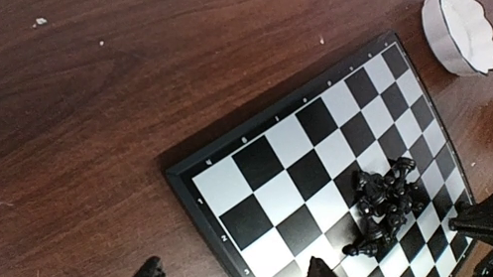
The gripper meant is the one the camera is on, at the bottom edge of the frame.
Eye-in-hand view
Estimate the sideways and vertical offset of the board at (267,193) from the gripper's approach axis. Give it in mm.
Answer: 23 mm to the right / 74 mm down.
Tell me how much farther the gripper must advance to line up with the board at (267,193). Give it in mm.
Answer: 129 mm.
